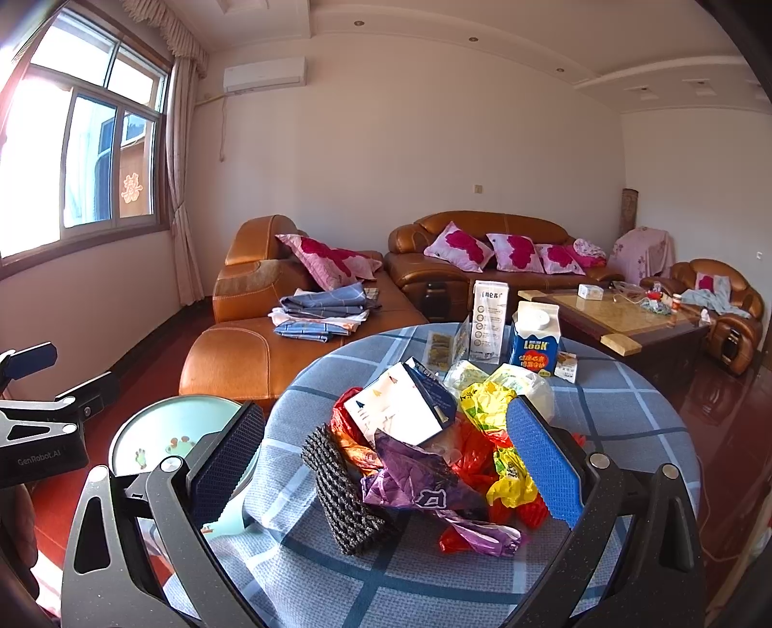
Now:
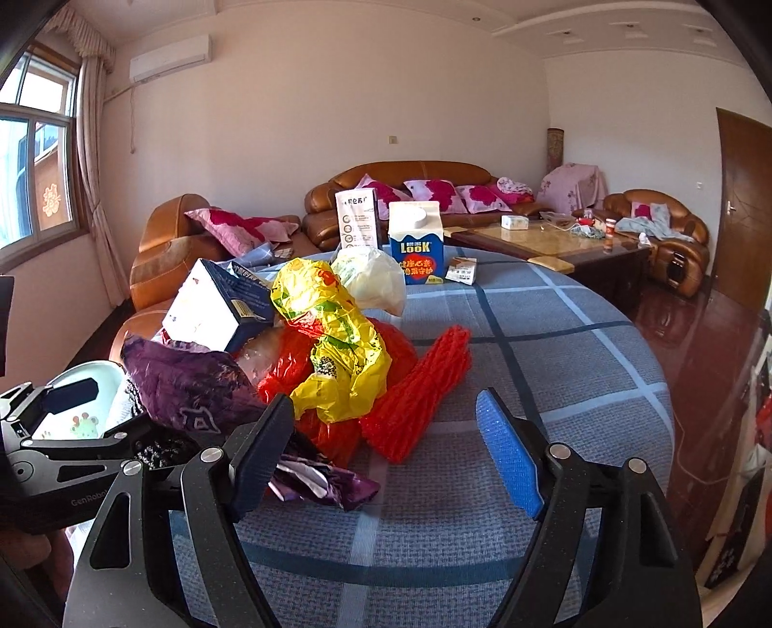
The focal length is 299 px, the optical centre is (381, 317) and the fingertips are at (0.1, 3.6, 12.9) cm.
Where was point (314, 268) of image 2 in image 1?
[507, 396]
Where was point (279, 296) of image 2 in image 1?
[472, 408]
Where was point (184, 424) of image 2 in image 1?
[418, 500]
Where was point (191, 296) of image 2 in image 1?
[386, 390]
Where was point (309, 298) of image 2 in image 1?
[503, 418]
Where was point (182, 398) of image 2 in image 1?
[426, 483]
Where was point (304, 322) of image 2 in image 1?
[497, 436]
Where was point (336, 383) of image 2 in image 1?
[519, 482]
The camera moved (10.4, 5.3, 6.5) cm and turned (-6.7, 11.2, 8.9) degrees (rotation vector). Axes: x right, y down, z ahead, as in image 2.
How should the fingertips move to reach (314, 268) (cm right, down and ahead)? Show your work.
Same point in image 1: (507, 396)
Lens distortion: too large to triangulate
Depth by eye ≈ 17.5 cm
Right of the camera = (x − centre x) × depth / focal length = (314 − 381) × 17.5 / 299 = -3.9 cm
Down from the camera = (y − centre y) × depth / focal length = (268 − 317) × 17.5 / 299 = -2.9 cm
Offset = (right, down, depth) − fingertips = (-3.9, -2.9, 17.5) − (0.1, 3.6, 12.9) = (-4.0, -6.5, 4.6) cm
Is that point where the fingertips would close? no
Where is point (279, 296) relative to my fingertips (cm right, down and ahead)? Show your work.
Same point in image 1: (472, 408)
Lens distortion: too large to triangulate
Depth by eye ≈ 18.9 cm
Right of the camera ≈ -6.8 cm
Down from the camera ≈ -1.4 cm
Offset = (right, down, depth) − fingertips = (-6.8, -1.4, 18.9) − (0.1, 3.6, 12.9) = (-6.9, -5.0, 6.0) cm
Is that point where the fingertips would close? no
